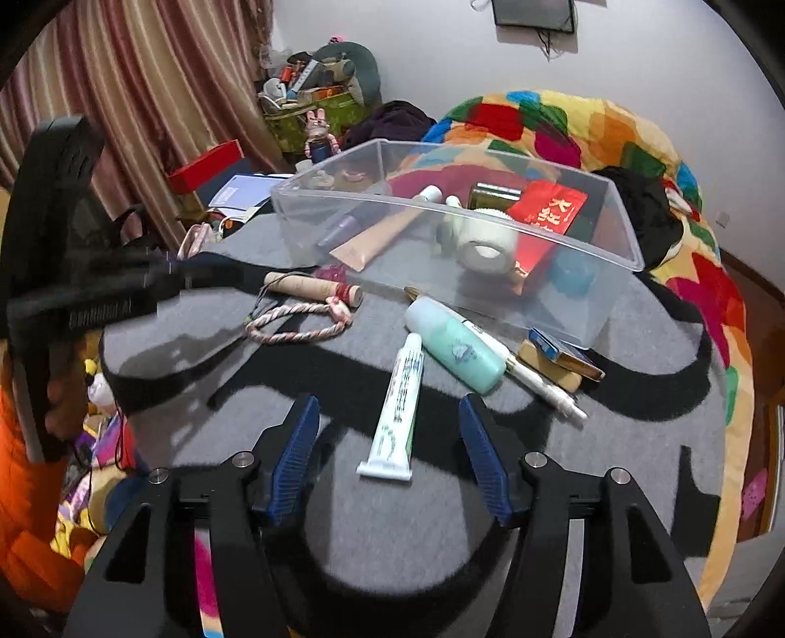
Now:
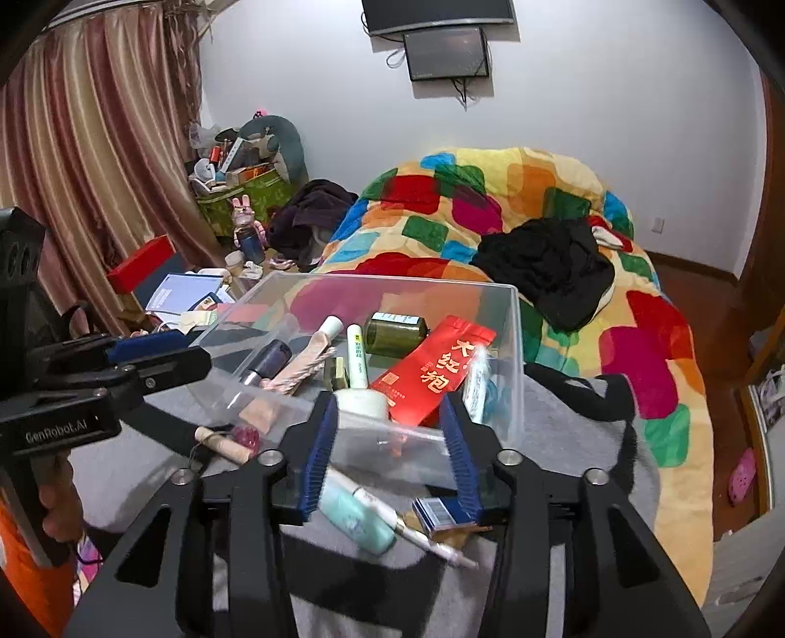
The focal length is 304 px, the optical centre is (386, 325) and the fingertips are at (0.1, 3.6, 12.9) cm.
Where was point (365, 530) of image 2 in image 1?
[474, 358]
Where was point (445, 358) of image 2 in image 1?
[545, 212]
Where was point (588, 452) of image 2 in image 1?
[672, 341]
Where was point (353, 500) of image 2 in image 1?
[463, 327]
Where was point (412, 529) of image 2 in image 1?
[525, 365]
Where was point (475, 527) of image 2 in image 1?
[590, 369]
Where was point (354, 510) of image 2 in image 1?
[465, 335]
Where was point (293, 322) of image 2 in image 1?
[387, 189]
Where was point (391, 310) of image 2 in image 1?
[493, 183]
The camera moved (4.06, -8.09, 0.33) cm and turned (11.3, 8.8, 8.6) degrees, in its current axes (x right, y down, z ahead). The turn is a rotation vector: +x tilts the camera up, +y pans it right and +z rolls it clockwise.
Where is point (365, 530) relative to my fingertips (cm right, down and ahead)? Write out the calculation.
Same point in image 1: (474, 358)
Lens distortion: too large to triangulate
Estimated depth: about 15.3 cm
Right of the camera: about -1.3 cm
Down from the camera: about 12.3 cm
Offset = (right, down, depth) - fingertips = (-1.3, 12.3, 15.3) - (0.1, 3.6, 12.9) = (-1.4, 8.7, 2.4) cm
Between the fingers? no
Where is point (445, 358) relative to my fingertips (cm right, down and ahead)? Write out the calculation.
Same point in image 1: (545, 212)
Lens distortion: too large to triangulate
Estimated depth: about 23.7 cm
Right of the camera = (x - centre x) * depth / focal length = (445 - 386) * 23.7 / 304 = 4.6 cm
Down from the camera = (y - centre y) * depth / focal length = (358 - 325) * 23.7 / 304 = 2.6 cm
Offset = (right, down, depth) - fingertips = (4.6, 2.6, 23.7) - (0.1, 3.6, 12.9) = (4.5, -1.0, 10.8) cm
Between the fingers? no
